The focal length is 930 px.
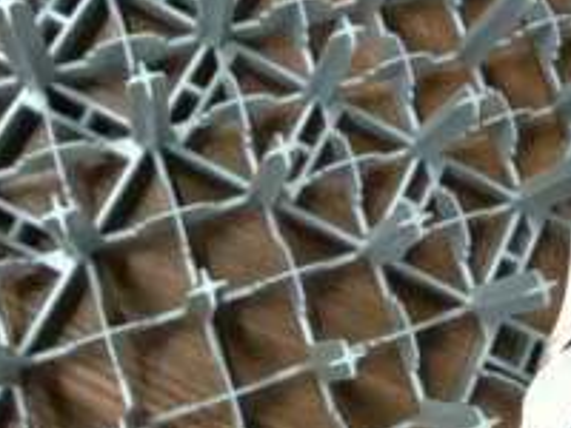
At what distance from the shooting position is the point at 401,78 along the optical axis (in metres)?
0.419

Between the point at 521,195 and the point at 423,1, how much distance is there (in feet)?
0.346

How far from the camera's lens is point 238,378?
0.390 meters

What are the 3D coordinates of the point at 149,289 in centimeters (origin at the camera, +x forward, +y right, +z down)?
(39.3, -5.3, 3.0)

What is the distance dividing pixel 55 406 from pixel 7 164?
0.098 m

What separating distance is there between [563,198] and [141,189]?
18.2cm

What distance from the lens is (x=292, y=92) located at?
1.348 feet

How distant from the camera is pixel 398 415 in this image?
393 millimetres

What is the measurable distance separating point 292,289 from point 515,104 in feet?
0.449

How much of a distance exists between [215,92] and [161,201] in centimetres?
5.2

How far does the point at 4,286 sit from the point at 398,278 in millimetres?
158

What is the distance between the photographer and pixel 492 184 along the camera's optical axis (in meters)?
0.408

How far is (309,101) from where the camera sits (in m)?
0.411

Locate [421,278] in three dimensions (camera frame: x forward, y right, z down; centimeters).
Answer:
(39.8, 5.9, 2.7)

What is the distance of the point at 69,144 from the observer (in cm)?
39.7

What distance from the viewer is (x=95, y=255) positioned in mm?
393

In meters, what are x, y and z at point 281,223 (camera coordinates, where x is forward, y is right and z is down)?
(0.403, 0.000, 0.004)

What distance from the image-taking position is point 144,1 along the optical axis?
16.20 inches
